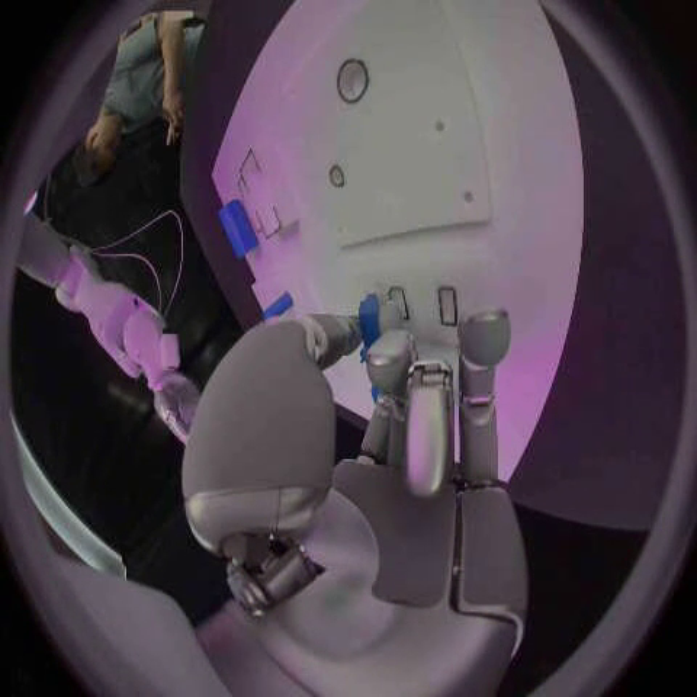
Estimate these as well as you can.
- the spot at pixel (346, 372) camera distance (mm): 268
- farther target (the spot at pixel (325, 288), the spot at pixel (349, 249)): spot at pixel (325, 288)
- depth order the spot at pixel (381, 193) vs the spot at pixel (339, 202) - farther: spot at pixel (339, 202)
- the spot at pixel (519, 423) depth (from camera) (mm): 127
